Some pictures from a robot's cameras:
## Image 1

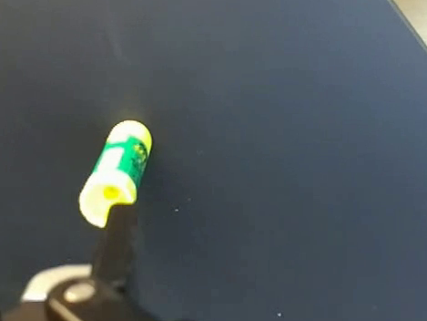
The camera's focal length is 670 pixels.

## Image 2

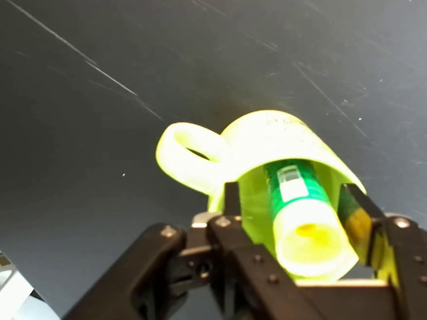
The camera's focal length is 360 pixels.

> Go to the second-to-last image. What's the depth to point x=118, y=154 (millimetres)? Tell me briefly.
Roughly 414 mm.
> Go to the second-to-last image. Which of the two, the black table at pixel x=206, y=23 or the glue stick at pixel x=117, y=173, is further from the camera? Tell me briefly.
Looks like the black table.
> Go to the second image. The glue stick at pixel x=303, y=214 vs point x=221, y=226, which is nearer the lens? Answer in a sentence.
I'd say point x=221, y=226.
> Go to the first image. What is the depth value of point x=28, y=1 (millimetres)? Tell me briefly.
Around 451 mm.
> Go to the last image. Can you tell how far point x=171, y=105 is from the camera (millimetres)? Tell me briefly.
253 mm from the camera.
